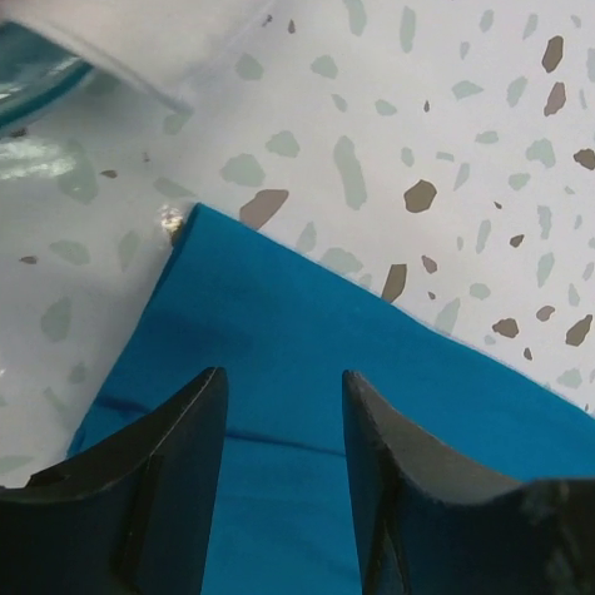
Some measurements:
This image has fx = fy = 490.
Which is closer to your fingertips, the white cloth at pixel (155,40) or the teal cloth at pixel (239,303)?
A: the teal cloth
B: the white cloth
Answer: A
